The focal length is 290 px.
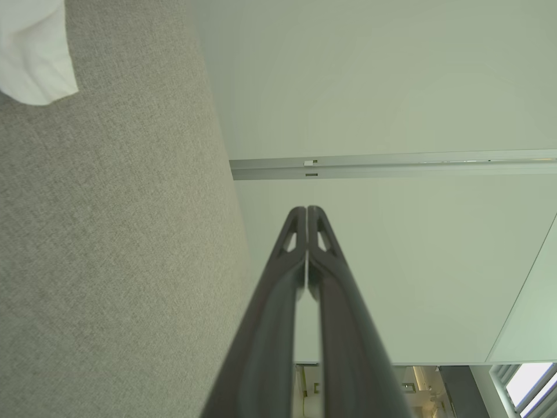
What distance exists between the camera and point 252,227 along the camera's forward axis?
2.942ft

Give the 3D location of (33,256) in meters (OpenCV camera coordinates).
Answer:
(-0.120, 0.024, 0.144)

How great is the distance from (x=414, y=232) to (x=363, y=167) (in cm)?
26.1

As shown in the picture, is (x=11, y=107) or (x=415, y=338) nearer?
(x=11, y=107)

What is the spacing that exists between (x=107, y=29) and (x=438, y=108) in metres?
0.659

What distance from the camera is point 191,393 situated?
0.968ft

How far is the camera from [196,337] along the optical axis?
12.13 inches

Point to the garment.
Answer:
(22, 54)

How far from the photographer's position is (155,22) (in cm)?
24.1

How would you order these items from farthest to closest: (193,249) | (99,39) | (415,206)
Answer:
(415,206), (193,249), (99,39)

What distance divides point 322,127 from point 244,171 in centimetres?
24.3

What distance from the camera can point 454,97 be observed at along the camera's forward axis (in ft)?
1.986

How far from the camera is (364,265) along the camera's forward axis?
893 millimetres

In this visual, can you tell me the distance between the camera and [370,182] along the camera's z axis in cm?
73.5

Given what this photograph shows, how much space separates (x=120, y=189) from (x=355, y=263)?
2.615 ft

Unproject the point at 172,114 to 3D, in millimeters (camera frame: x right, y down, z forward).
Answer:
(-99, -88, 267)

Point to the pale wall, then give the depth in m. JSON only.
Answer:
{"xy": [419, 87], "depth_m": 0.603}

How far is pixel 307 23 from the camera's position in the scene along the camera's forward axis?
0.544 m

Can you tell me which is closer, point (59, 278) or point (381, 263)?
point (59, 278)
